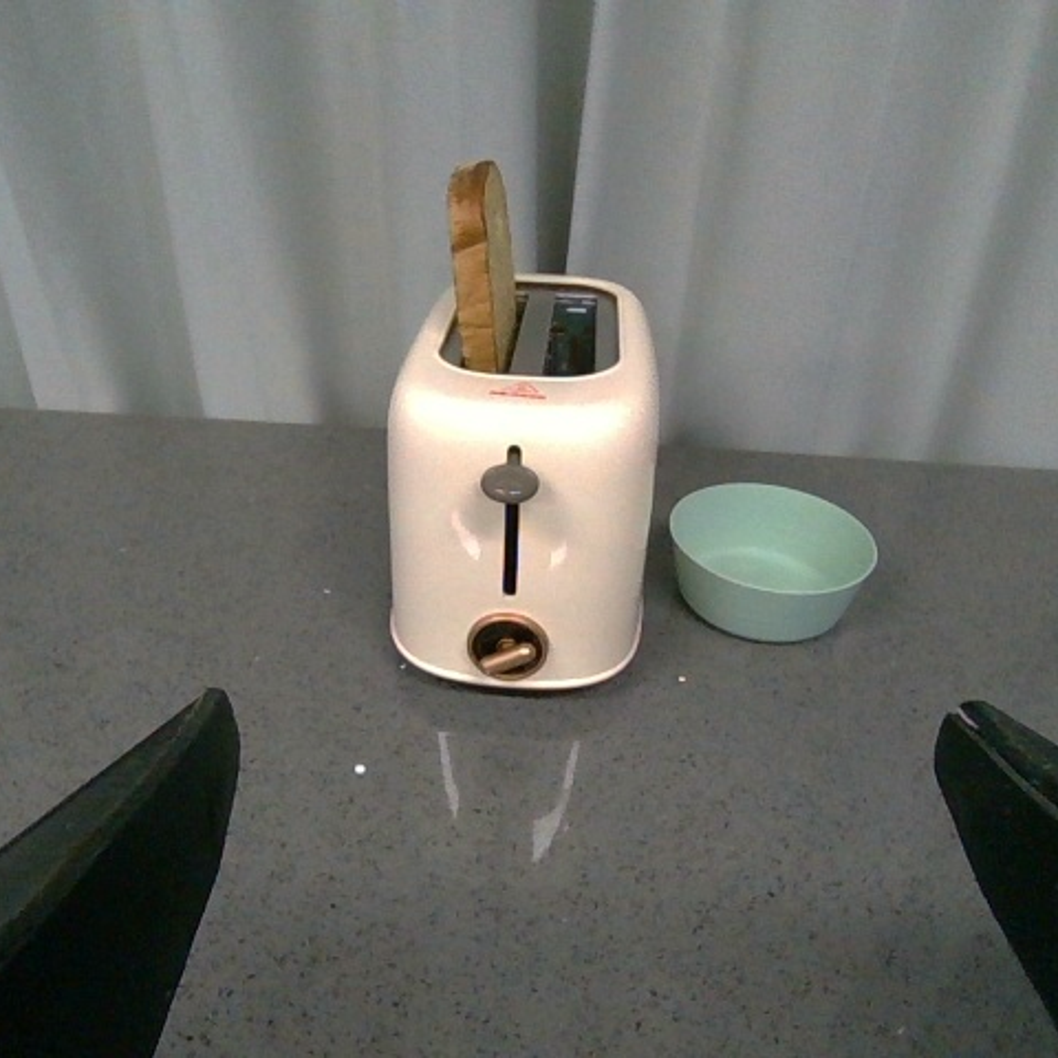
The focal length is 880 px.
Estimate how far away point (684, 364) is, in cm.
69.6
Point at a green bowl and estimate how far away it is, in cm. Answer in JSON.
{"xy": [772, 563], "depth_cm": 56.3}
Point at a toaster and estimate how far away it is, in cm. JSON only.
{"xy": [525, 508], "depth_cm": 38.1}
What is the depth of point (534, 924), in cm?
34.4
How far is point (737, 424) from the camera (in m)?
0.720
